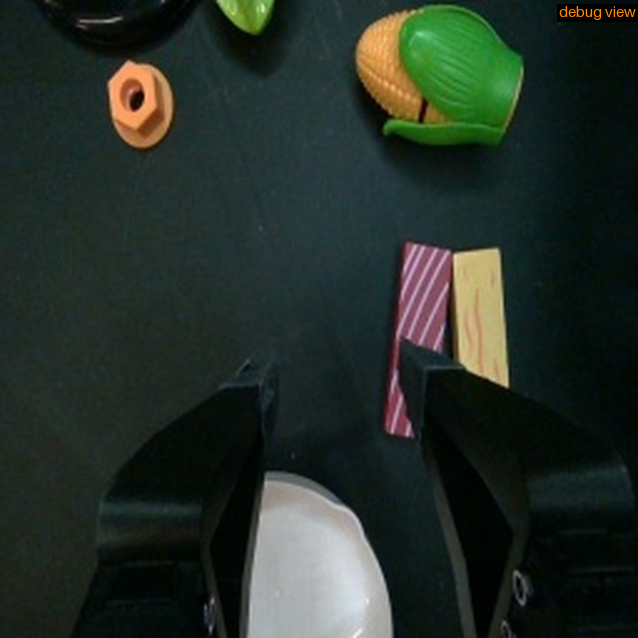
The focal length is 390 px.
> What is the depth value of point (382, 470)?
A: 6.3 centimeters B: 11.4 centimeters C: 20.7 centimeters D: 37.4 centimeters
C
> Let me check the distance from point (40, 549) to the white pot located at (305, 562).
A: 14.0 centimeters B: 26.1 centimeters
A
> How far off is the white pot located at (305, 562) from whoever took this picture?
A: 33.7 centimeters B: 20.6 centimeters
B
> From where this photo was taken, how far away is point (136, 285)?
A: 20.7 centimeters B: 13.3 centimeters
A
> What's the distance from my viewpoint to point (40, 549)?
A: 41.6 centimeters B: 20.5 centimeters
B
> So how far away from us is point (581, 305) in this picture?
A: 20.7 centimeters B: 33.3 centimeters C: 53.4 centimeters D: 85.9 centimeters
A
